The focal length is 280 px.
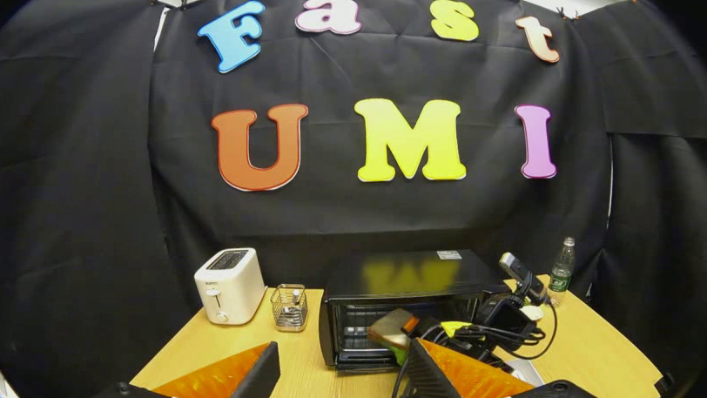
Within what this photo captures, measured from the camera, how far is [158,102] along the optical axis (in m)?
0.695

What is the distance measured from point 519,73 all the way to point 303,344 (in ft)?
3.568

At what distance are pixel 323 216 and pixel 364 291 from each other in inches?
15.71

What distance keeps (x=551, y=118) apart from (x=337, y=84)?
71.7 centimetres

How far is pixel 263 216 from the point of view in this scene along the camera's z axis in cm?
76.7

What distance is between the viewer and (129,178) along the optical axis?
610 mm

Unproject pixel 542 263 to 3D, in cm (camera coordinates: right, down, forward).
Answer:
(67.2, 23.8, 79.5)

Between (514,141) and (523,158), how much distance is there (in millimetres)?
66

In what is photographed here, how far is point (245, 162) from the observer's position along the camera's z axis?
0.761m

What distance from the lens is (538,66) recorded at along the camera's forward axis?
2.343 ft

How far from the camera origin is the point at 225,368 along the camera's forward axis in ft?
0.303

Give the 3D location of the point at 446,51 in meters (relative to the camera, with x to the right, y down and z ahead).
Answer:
(0.297, -0.549, 0.746)

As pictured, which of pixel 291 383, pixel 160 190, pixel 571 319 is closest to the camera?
pixel 291 383

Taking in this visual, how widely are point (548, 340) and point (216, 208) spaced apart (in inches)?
37.67

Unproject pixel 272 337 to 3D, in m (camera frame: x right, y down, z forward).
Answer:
(-0.174, 0.330, 0.503)

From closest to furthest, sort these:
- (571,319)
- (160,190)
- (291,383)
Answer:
1. (291,383)
2. (571,319)
3. (160,190)

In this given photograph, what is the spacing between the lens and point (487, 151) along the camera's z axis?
0.769 m

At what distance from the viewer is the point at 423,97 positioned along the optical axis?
770 millimetres

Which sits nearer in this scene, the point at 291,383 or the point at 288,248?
the point at 291,383

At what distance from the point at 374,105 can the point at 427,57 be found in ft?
0.872

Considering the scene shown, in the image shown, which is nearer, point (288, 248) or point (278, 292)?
point (278, 292)

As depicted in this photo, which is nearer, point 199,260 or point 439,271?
point 439,271

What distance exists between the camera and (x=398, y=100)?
30.38 inches
